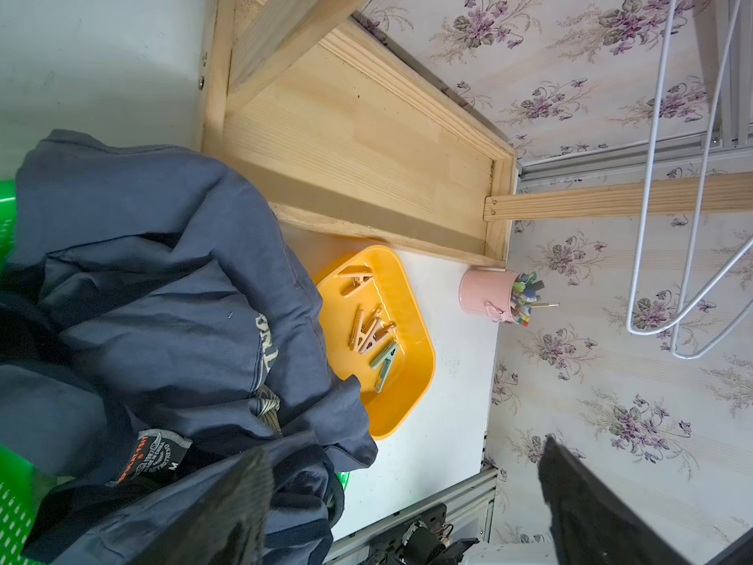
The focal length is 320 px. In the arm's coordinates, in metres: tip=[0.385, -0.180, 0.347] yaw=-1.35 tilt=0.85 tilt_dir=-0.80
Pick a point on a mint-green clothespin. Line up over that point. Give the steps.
Mint-green clothespin: pixel (384, 357)
Spot straight below the gripper: (211, 335)
Gap right in the image ≈ 0.260 m
Gap up in the image ≈ -0.090 m
Image right, in the arm's axes = (cos(yaw), sin(yaw)) = (cos(-1.35), sin(-1.35)) = (0.219, -0.976)
Image up, in the arm's axes = (-sin(yaw), cos(yaw)) = (0.976, 0.219)
Move = gap right × image right + gap up × image up = 0.260 × (0.219, -0.976) + (-0.090) × (0.976, 0.219) = (-0.031, -0.273) m
Target = tip + move = (0.385, -0.180) + (-0.031, -0.273) = (0.354, -0.453) m
Length of the move = √((-0.031)² + (-0.273)²) = 0.275 m
Lined up to begin with (within 0.02 m)? 0.275 ≥ 0.02, so no
